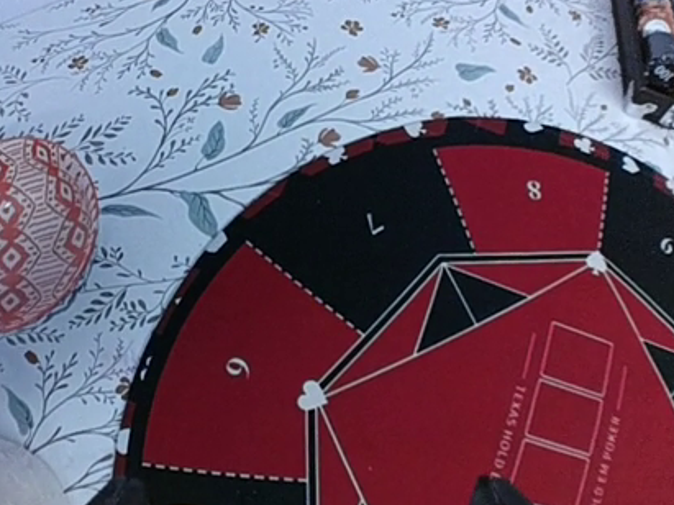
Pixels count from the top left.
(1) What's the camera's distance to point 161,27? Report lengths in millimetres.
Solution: 392 millimetres from the camera.
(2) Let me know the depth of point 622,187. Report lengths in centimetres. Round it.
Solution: 37 centimetres, roughly.
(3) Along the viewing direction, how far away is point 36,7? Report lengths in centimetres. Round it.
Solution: The depth is 39 centimetres.
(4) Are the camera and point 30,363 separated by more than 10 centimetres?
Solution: Yes
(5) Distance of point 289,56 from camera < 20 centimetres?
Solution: No
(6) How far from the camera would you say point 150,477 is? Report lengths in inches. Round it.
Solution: Roughly 11 inches from the viewpoint.
